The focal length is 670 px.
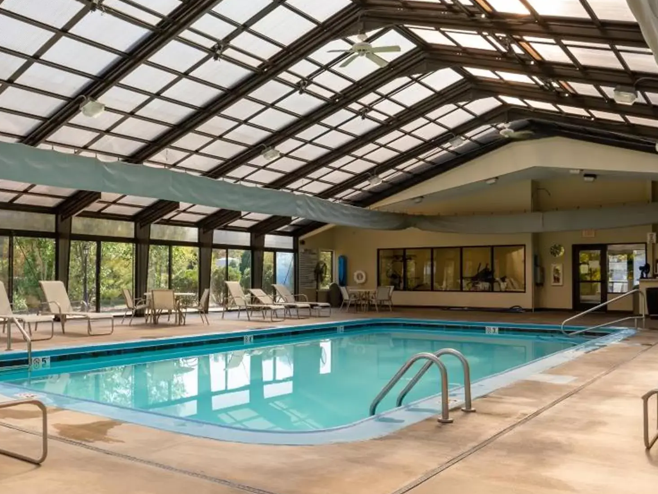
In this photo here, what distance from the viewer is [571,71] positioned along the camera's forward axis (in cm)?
1007

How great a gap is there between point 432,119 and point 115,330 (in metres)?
8.18

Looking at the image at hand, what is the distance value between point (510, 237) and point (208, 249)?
8.79m

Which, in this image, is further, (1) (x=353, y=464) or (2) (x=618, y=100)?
(2) (x=618, y=100)

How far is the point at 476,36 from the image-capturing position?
32.2 ft

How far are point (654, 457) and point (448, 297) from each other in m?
17.3

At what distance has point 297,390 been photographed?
8.60 metres

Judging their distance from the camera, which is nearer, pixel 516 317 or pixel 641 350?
pixel 641 350

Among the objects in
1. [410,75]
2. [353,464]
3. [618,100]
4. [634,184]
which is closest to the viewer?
[353,464]

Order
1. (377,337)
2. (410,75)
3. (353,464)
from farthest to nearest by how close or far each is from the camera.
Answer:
(377,337) > (410,75) > (353,464)

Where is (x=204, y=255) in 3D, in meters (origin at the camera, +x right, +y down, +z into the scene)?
(-3.41, 0.23, 18.14)

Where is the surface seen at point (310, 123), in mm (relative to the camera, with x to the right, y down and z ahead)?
(-402, -2521, 13633)

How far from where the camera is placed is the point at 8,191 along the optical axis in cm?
1321

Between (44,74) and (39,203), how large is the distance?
499 cm

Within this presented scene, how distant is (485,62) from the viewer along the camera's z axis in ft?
35.6

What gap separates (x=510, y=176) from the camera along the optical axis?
17.2 m

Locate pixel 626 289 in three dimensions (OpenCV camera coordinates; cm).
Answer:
(801, 115, 1852)

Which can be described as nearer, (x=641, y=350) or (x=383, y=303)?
(x=641, y=350)

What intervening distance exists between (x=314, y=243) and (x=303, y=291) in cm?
186

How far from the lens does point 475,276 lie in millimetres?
20816

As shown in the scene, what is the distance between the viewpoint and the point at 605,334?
1305 cm

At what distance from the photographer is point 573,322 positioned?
654 inches

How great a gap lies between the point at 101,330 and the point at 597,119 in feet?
33.7
